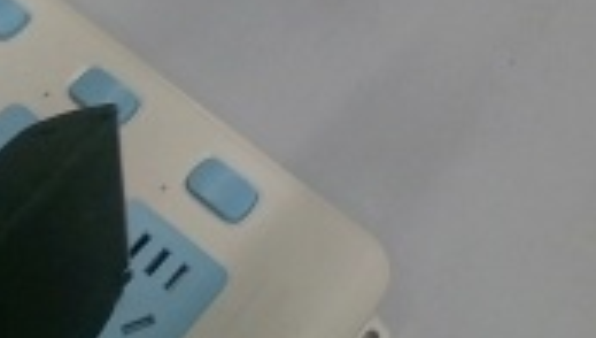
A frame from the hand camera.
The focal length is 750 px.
How far do you reckon the surface at <39, 56> is from the surface at <539, 322>? I need it in cm.
=> 16.5 cm
If I drew a straight line from the surface at <218, 98> to the surface at <115, 222>, how long would it be? I need it in cm.
=> 14.8 cm
What's the spatial distance between the surface at <291, 81> and the surface at <18, 70>? I need it in cm.
=> 8.5 cm
How far away does the surface at <332, 74> sit from the point where this was shot? I need it in cm.
=> 25.2 cm
From this vantage point, how far off is the surface at <218, 98>? I need it in cm.
=> 24.4 cm
Depth-wise, the surface at <39, 56> or the surface at <115, 222>: which comes first?
=> the surface at <115, 222>
What's the camera depth reading for the surface at <539, 322>? I need it in cm.
=> 22.6 cm
Determine whether the surface at <291, 81> is positioned farther from the camera than the surface at <18, 70>. True or false?
=> true
